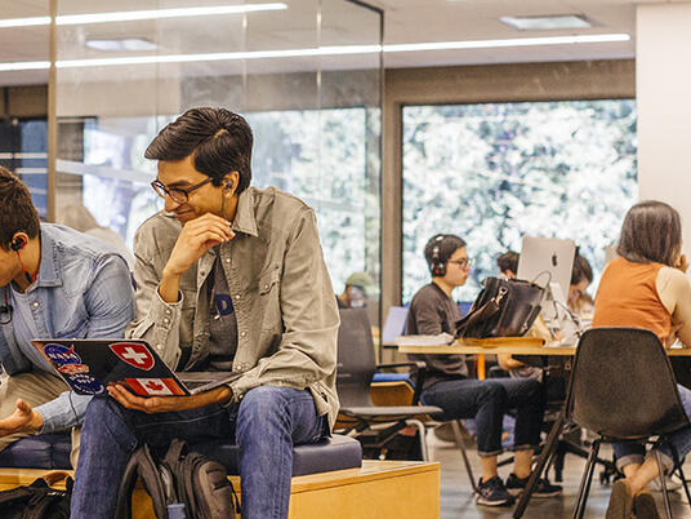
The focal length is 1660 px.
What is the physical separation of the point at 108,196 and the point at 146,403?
5.88 m

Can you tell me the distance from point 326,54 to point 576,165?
509 centimetres

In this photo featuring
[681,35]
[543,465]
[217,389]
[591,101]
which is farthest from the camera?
[591,101]

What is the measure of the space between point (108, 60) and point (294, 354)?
568cm

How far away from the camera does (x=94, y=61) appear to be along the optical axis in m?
9.32

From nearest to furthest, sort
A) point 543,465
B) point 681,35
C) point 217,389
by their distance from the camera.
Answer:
point 217,389
point 543,465
point 681,35

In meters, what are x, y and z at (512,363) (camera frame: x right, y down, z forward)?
(0.84, 0.53, 8.55)

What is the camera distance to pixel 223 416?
408 centimetres

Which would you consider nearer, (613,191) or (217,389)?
(217,389)

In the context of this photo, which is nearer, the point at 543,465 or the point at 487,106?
the point at 543,465

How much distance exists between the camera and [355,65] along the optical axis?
41.3 feet

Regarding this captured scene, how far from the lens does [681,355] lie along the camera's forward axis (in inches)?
280

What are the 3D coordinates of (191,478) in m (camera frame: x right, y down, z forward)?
(-0.35, 0.50, 3.80)

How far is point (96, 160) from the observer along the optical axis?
9.42 meters

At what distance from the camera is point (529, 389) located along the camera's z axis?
7.97 meters

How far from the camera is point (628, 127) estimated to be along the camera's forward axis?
1632 cm

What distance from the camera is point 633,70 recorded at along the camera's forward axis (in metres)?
15.9

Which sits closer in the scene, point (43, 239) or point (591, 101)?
point (43, 239)

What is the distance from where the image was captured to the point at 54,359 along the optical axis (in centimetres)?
376

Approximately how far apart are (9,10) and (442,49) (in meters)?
4.13

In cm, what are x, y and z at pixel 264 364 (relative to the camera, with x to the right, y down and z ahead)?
(-19, 25, 401)

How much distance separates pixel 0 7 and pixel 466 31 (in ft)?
12.9

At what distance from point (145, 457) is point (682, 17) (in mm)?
9302
